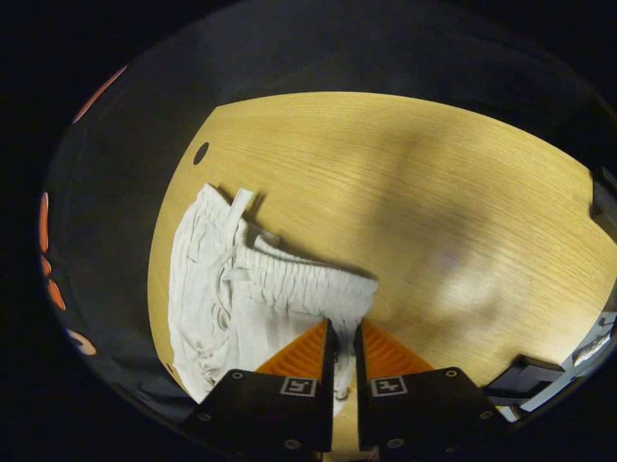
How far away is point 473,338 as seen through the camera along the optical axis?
8.8cm

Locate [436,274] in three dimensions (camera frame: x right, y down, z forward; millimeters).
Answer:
(80, 30, 113)

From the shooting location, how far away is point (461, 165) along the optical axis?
0.113m

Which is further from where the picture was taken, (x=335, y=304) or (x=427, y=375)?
(x=335, y=304)

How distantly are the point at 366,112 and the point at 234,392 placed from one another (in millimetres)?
241

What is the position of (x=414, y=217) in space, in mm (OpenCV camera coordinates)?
(70, -12, 127)

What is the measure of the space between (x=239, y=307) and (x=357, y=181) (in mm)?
164

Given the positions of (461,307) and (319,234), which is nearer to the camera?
(461,307)

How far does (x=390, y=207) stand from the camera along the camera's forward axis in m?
0.138

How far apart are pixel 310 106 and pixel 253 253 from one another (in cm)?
19.2

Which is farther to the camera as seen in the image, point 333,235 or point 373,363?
point 333,235

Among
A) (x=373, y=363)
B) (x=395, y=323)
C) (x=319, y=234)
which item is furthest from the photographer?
(x=319, y=234)

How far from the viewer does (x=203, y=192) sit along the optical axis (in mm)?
267

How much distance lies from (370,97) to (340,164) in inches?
3.75

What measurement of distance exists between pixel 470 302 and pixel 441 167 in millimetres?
106

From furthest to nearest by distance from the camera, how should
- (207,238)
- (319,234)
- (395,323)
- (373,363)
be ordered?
(207,238)
(319,234)
(395,323)
(373,363)

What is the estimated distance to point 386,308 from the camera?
0.127 m

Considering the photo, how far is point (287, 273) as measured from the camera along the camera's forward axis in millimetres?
156

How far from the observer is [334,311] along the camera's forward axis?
0.453 ft

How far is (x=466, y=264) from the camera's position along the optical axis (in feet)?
0.337

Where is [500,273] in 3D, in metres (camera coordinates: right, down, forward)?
(0.118, 0.027, 0.088)

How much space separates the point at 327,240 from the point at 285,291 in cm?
5.6

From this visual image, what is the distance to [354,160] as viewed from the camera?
0.160m
